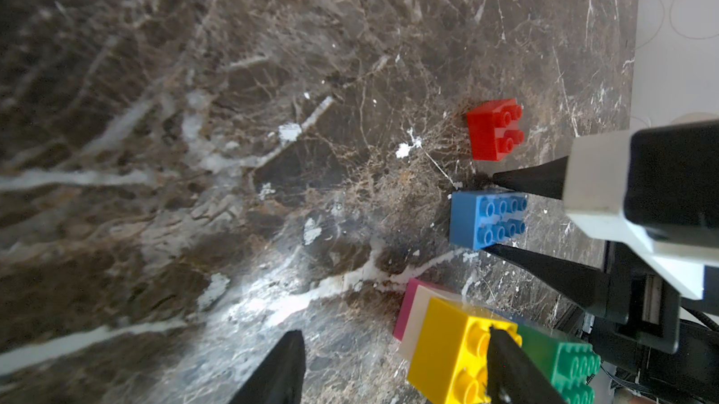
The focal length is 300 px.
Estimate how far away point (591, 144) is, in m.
0.110
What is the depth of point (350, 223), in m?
0.142
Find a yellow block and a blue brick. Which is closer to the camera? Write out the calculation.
Yellow block: pixel (448, 374), depth ≈ 11.0 cm
Blue brick: pixel (486, 216), depth ≈ 19.1 cm
Depths: 11.0 < 19.1
Closer to the camera: yellow block
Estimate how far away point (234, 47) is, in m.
0.103
